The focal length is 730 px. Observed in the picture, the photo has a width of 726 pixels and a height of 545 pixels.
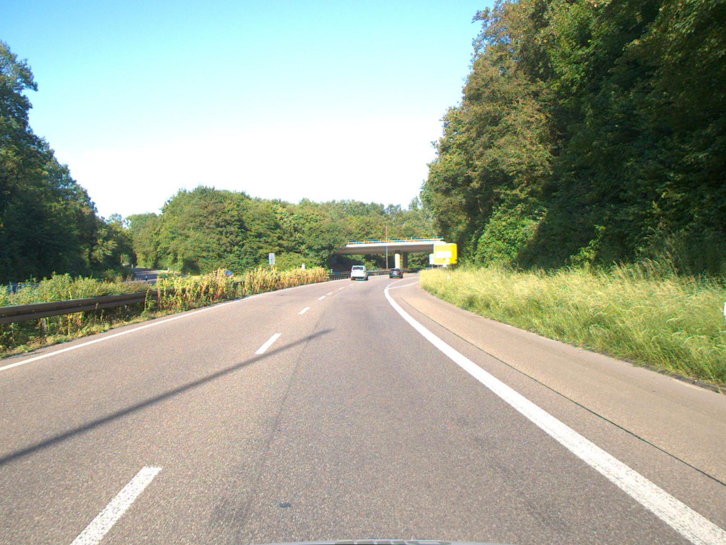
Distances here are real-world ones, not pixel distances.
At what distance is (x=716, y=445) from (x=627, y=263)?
613 inches

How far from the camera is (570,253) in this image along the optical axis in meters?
30.2

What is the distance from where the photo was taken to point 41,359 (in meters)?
12.0

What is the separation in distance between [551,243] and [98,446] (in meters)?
28.9

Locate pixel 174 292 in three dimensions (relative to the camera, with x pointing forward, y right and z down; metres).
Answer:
(26.59, -6.87, 0.70)

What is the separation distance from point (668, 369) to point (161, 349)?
8.89 metres

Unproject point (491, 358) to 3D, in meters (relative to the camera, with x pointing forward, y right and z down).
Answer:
(13.07, 2.28, 1.45)

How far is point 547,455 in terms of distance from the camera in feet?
20.5

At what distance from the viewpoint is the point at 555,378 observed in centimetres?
1060

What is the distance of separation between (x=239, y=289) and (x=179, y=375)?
27.8 m

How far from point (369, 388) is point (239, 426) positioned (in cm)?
261

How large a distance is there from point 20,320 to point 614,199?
20.4m

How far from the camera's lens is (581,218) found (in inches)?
1111

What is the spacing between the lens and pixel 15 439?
660 cm

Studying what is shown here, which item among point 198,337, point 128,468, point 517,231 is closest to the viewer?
point 128,468

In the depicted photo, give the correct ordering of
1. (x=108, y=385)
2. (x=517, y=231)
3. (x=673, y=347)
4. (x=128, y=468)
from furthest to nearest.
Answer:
(x=517, y=231)
(x=673, y=347)
(x=108, y=385)
(x=128, y=468)

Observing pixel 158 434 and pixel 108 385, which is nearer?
pixel 158 434

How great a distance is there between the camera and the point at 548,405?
28.1ft

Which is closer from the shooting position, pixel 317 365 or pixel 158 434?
pixel 158 434

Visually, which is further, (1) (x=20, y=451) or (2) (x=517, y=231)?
(2) (x=517, y=231)

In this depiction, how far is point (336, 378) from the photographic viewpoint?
1047cm

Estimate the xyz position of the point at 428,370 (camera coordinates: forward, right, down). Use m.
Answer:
(11.35, 1.01, 1.45)

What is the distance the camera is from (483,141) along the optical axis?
156 feet
